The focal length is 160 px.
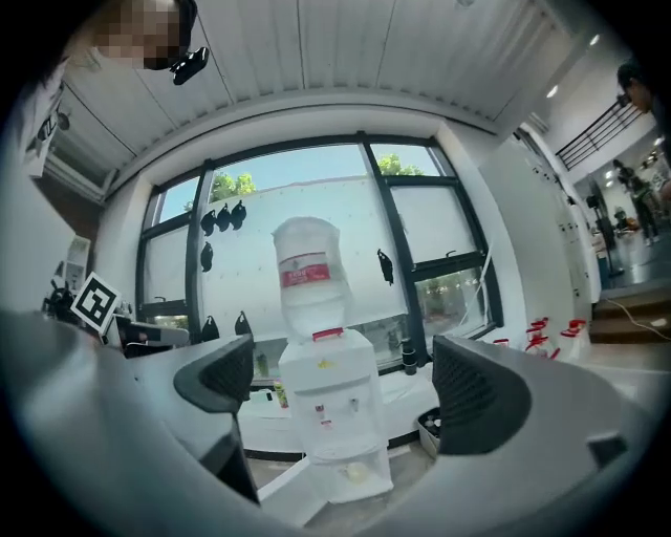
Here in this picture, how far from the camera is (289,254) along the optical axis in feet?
1.835

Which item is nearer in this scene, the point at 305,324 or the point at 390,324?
the point at 305,324

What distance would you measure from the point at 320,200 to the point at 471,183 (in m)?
1.536

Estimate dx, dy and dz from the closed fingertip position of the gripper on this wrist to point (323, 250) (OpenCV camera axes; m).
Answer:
(-0.038, -0.096, 0.458)

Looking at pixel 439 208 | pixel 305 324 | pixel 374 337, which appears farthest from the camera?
pixel 439 208

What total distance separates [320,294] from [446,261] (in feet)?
3.822

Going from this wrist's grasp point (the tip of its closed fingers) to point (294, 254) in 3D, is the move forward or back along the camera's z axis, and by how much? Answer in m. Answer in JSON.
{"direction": "forward", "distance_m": 0.446}

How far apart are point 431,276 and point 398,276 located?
0.266m

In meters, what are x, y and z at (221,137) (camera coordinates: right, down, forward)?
(-1.177, -1.280, 1.162)

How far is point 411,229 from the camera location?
49.19 inches

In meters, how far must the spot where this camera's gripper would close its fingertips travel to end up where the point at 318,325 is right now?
0.444

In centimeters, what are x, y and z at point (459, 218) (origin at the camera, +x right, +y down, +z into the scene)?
(122.4, -43.0, 130.7)

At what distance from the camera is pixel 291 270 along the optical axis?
54.4 cm

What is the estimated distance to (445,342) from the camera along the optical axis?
68mm

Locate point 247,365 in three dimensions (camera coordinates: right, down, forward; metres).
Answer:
(-0.049, 0.057, 0.072)

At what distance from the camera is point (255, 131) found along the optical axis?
48.43 inches

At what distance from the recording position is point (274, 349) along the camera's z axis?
1082 millimetres

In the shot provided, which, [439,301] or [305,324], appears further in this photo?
[439,301]

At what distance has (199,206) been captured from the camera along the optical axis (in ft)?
4.007

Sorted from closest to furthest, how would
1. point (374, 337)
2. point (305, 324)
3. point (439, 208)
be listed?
point (305, 324), point (374, 337), point (439, 208)

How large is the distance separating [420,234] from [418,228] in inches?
2.32

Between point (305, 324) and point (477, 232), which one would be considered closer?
point (305, 324)

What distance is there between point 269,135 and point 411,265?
6.110 ft

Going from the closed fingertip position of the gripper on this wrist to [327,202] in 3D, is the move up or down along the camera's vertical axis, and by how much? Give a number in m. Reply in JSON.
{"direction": "up", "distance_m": 0.569}

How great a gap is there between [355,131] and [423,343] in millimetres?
2138

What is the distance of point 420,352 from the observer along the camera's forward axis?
3.259ft

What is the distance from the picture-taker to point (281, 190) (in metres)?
1.355
